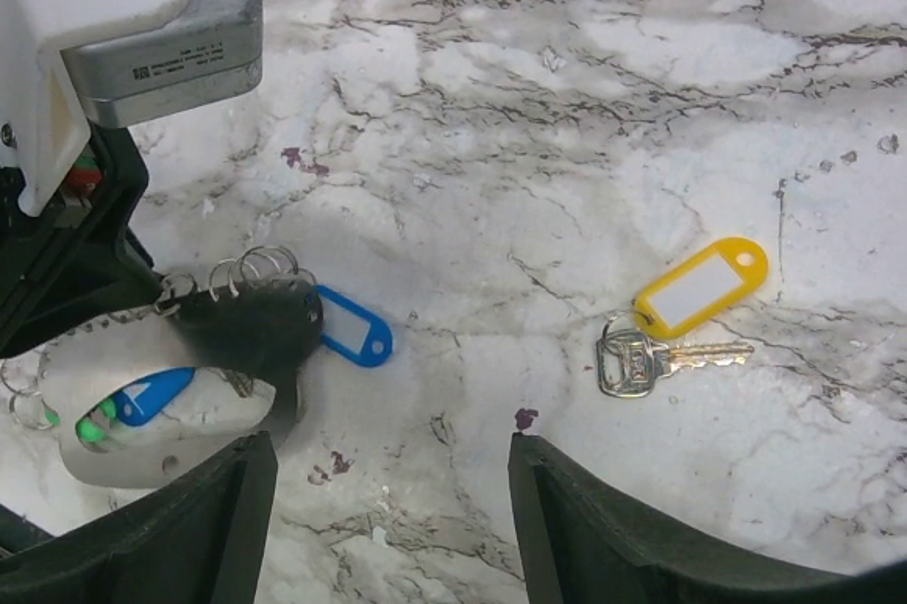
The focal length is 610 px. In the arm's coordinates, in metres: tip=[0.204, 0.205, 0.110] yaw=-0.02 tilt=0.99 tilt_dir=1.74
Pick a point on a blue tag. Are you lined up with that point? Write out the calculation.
Blue tag: at (142, 398)
Going straight down, the gripper lands at: (467, 442)
Error right in the picture ≈ -0.149 m
Error up in the picture ≈ 0.021 m
Picture right, in the arm's axes = (cos(yaw), sin(yaw)) = (cos(-0.02), sin(-0.02)) = (1.000, -0.020)
Picture up, in the arm's axes = (-sin(yaw), cos(yaw)) = (0.020, 1.000)
Move = error right × picture right + error up × picture up = -0.149 × (1.000, -0.020) + 0.021 × (0.020, 1.000) = (-0.149, 0.024) m
Target = tip + move = (0.204, 0.205) + (-0.149, 0.024) = (0.055, 0.229) m
Distance to move = √((-0.149)² + 0.024²) = 0.151 m
Lined up (within 0.02 m)? 0.151 ≥ 0.02, so no
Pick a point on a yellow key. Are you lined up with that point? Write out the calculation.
Yellow key: at (717, 277)
Going straight down, the gripper lands at: (467, 442)
Error right in the picture ≈ 0.093 m
Error up in the picture ≈ 0.057 m
Picture right, in the arm's axes = (cos(yaw), sin(yaw)) = (cos(-0.02), sin(-0.02)) = (1.000, -0.020)
Picture up, in the arm's axes = (-sin(yaw), cos(yaw)) = (0.020, 1.000)
Move = error right × picture right + error up × picture up = 0.093 × (1.000, -0.020) + 0.057 × (0.020, 1.000) = (0.094, 0.055) m
Target = tip + move = (0.204, 0.205) + (0.094, 0.055) = (0.298, 0.260) m
Distance to move = √(0.094² + 0.055²) = 0.109 m
Lined up (within 0.02 m)? 0.109 ≥ 0.02, so no
